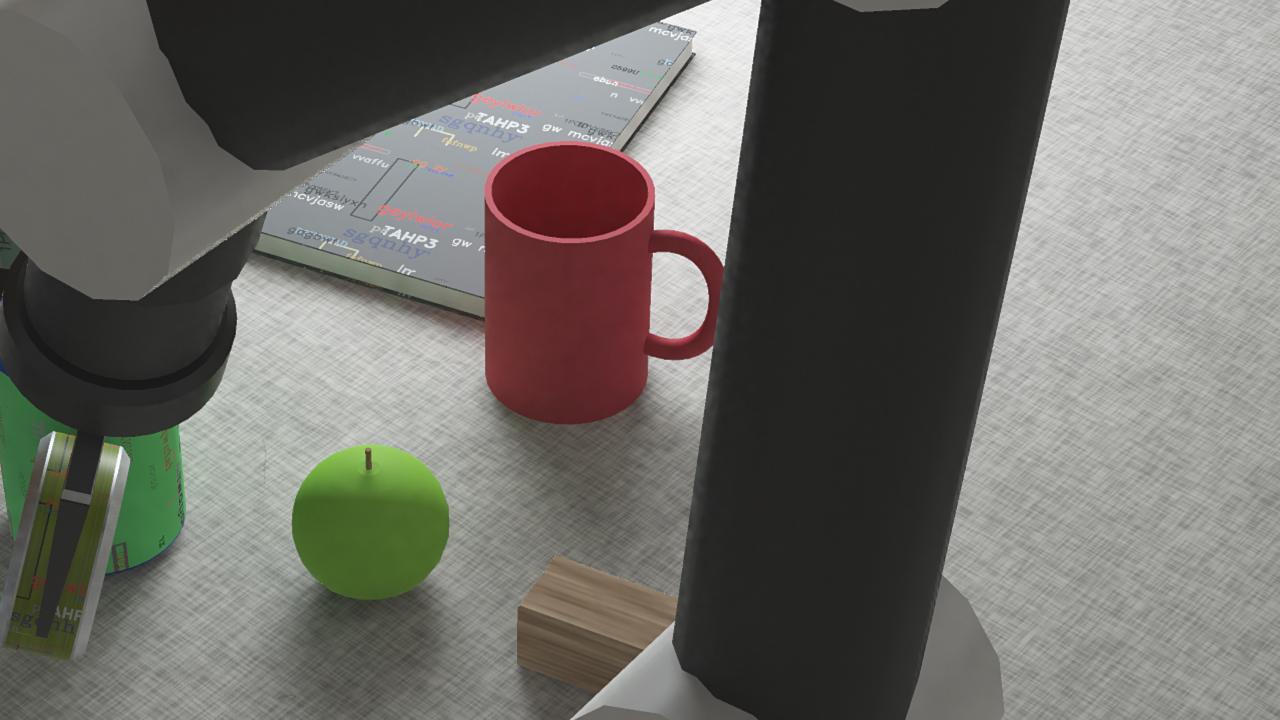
Query: If I'm looking through this camera, how far away is the mug seen at (581, 289)?
Result: 127.1 cm
Query: Tell me the distance from the camera to pixel (583, 660).
Result: 118.5 cm
Query: does the camera sit more than 250 cm from the can seen at (37, 550)
Yes or no?
Result: No
Query: I want to know how far pixel (38, 477) is from the camera.
Result: 111.5 cm
Query: I need the actual distance from the mug seen at (581, 289) to the can seen at (37, 550), not the on-screen one.
Result: 27.8 cm
Query: Please report the distance between the lens and pixel (626, 160).
Result: 130.2 cm
